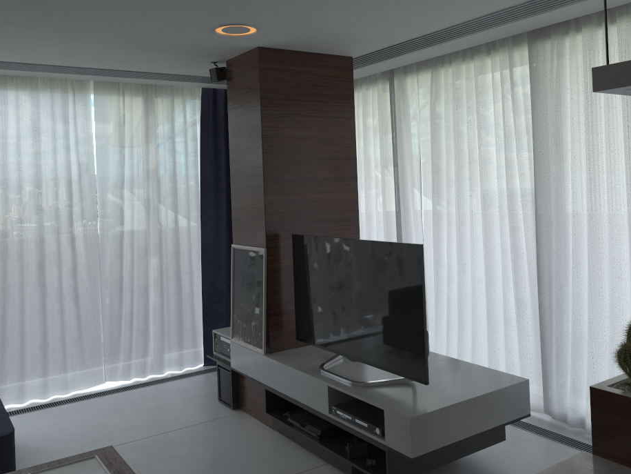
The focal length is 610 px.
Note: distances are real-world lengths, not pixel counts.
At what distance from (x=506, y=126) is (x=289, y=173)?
1.53m

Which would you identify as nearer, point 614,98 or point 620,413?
point 620,413

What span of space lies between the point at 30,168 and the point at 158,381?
2069 mm

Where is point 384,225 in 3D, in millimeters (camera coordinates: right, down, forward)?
(603, -104, 5305)

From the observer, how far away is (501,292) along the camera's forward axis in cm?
441

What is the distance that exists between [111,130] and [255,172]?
1.74 m

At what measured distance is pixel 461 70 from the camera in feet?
14.7

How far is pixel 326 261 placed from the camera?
3.77 meters

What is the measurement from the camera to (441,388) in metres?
3.31

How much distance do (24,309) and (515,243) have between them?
3.73 m

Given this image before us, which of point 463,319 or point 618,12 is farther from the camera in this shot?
point 463,319

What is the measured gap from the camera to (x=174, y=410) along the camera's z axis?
462cm

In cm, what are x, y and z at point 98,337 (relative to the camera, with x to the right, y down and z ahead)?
(-180, 83, 516)

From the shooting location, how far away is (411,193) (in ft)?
16.5

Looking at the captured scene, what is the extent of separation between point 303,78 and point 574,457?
302cm

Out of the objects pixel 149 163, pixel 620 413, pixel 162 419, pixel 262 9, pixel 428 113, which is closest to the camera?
pixel 620 413

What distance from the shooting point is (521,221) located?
13.8 feet

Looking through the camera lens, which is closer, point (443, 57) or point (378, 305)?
point (378, 305)

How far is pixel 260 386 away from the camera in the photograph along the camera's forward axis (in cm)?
429

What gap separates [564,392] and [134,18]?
3.47 metres

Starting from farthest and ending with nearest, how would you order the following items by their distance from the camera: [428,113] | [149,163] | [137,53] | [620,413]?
[149,163], [428,113], [137,53], [620,413]

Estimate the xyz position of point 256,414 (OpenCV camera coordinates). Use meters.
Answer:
(-0.41, 1.23, 4.36)

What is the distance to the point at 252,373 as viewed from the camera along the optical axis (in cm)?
425
